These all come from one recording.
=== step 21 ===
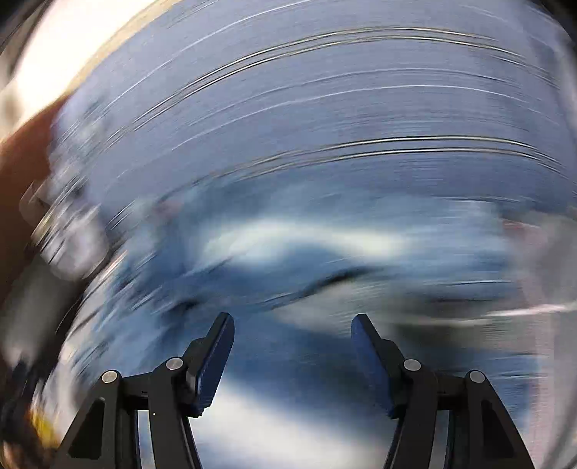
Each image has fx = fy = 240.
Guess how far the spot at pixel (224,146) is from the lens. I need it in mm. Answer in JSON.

{"value_mm": 362}

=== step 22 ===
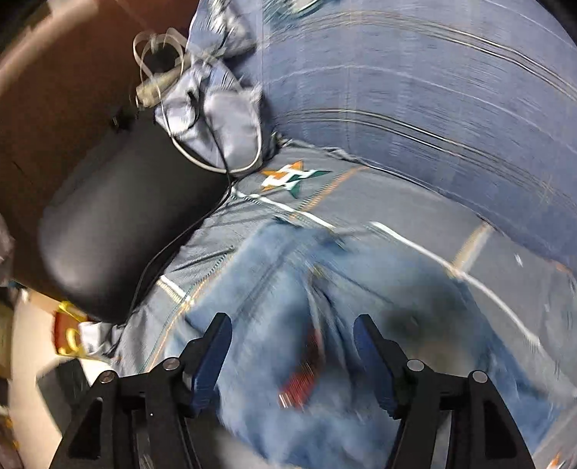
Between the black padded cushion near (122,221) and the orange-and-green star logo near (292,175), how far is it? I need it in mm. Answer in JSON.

{"value_mm": 269}

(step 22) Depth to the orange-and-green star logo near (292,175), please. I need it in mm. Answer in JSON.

{"value_mm": 367}

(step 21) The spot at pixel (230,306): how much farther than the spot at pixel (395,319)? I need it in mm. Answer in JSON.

{"value_mm": 79}

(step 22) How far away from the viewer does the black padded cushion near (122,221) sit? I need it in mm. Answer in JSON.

{"value_mm": 283}

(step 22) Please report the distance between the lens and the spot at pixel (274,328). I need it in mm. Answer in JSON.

{"value_mm": 170}

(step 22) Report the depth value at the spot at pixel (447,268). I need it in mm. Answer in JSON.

{"value_mm": 229}

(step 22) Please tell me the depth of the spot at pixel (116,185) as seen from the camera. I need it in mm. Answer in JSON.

{"value_mm": 291}

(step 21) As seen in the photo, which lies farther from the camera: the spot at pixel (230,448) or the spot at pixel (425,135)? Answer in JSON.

{"value": "spot at pixel (425,135)"}

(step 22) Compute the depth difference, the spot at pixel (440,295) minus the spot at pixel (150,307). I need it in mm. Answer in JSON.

{"value_mm": -98}

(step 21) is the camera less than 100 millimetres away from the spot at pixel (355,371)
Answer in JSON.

{"value": false}

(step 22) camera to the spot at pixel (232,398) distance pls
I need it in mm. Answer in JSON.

{"value_mm": 143}

